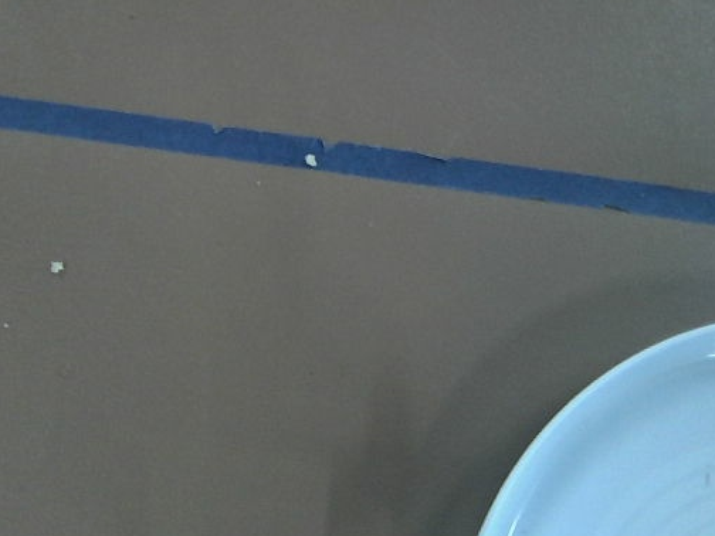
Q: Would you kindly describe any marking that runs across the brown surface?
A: A blue strip with slightly ragged edges in places runs across the brown surface.
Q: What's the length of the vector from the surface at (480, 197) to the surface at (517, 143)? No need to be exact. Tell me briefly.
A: Looks like 20 mm.
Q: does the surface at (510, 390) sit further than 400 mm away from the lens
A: Nope
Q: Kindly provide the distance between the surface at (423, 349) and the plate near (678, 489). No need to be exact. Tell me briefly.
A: Straight line: 80 mm.
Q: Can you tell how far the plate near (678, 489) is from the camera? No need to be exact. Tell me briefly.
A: Around 185 mm.
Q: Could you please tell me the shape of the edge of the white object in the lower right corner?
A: Its visible edge is curved, like part of a circle.
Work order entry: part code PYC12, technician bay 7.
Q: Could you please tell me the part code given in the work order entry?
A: PYC12
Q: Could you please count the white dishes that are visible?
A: Just one.
